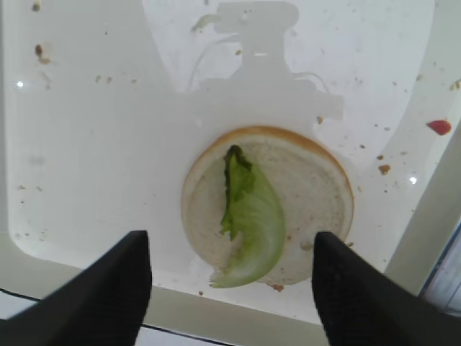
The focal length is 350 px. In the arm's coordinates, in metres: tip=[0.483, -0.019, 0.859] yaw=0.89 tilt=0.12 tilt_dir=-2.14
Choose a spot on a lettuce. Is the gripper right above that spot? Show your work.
Lettuce: at (253, 224)
Spot straight below the gripper: (246, 177)
Error right in the image ~ 0.005 m
Error up in the image ~ -0.028 m
Image right, in the arm's axes = (cos(yaw), sin(yaw)) = (cos(0.89), sin(0.89)) = (0.629, 0.777)
Image up, in the arm's axes = (-sin(yaw), cos(yaw)) = (-0.777, 0.629)
Move = error right * image right + error up * image up = 0.005 * (0.629, 0.777) + (-0.028) * (-0.777, 0.629) = (0.025, -0.014) m
Target = tip + move = (0.483, -0.019) + (0.025, -0.014) = (0.508, -0.033) m
Length of the move = sqrt(0.025**2 + (-0.014)**2) = 0.029 m
Lined up (within 0.02 m)? 0.029 >= 0.02, so no
